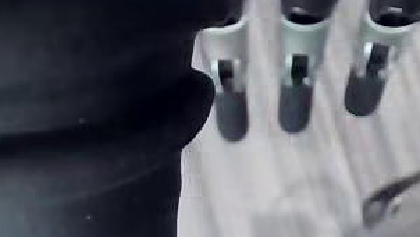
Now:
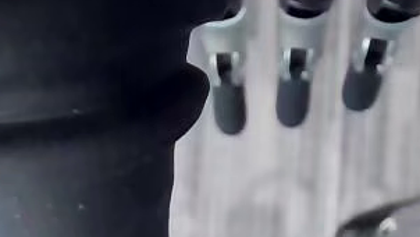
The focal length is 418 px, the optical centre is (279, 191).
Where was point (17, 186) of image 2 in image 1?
on the gripper
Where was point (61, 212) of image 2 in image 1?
on the gripper
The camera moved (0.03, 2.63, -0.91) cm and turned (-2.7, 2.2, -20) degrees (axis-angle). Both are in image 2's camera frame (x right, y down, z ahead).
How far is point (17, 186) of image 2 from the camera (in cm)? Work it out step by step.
Same point in image 1: it moves with the camera, so can't triangulate
Estimated depth ≈ 5.7 cm
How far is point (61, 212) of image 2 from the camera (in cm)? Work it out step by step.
Same point in image 1: it moves with the camera, so can't triangulate
Estimated depth ≈ 6.1 cm
